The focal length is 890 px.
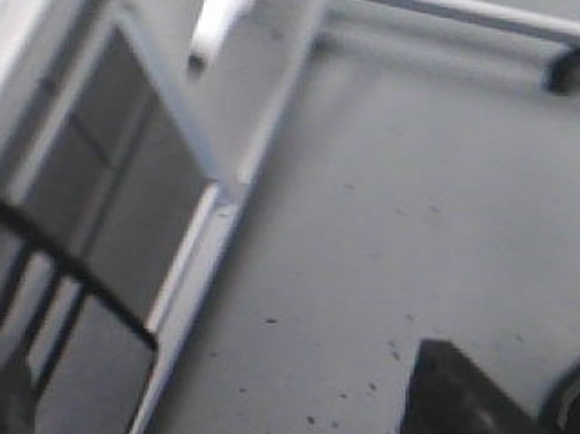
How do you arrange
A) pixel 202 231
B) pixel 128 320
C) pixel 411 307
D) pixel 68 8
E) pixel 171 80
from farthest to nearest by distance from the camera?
pixel 411 307 → pixel 202 231 → pixel 128 320 → pixel 171 80 → pixel 68 8

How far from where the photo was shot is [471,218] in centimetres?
115.5

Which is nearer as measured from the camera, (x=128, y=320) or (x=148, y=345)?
(x=128, y=320)

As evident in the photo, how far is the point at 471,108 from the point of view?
121.3cm

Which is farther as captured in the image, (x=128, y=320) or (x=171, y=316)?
(x=171, y=316)

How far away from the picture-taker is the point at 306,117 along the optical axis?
4.069 ft

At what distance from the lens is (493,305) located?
1109mm

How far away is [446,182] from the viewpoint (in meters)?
1.178

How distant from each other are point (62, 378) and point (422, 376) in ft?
1.537

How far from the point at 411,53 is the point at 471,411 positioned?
47.05 inches

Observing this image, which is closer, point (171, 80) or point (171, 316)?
point (171, 80)

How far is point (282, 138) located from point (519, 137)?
309 millimetres

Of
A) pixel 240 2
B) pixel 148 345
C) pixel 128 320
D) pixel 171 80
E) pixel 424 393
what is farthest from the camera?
pixel 148 345

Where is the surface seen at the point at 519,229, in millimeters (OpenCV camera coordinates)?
(281, 14, 1141)

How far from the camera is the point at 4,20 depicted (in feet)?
1.132

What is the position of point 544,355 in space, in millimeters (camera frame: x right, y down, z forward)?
(291, 157, 1080)

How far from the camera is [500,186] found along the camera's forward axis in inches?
45.90

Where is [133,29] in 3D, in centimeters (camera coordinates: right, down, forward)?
(-9.0, -10.8, 50.6)

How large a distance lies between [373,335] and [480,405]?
102.7 centimetres

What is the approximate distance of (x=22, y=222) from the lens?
1.486 ft

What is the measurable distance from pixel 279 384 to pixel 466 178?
355 mm

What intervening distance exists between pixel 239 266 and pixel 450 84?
1.244 ft

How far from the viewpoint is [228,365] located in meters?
1.122
